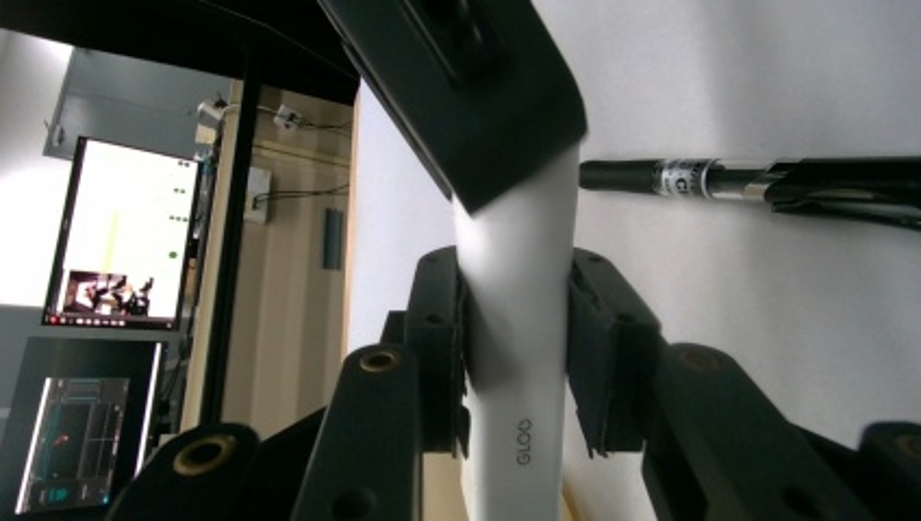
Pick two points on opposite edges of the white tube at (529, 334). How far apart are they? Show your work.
Real size ≈ 1.8 cm
Opposite edges: (470, 334), (565, 334)
Apparent size = 565 - 470 = 95 px
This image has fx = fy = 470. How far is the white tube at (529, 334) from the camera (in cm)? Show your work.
Distance from the camera = focal length × real size / apparent size = 470 × 1.8 / 95 = 8.9 cm
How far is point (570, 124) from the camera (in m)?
0.060
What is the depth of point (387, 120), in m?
0.433
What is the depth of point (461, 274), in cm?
8.9
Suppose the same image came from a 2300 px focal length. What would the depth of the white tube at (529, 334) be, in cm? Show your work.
Distance from the camera = focal length × real size / apparent size = 2300 × 1.8 / 95 = 43.6 cm
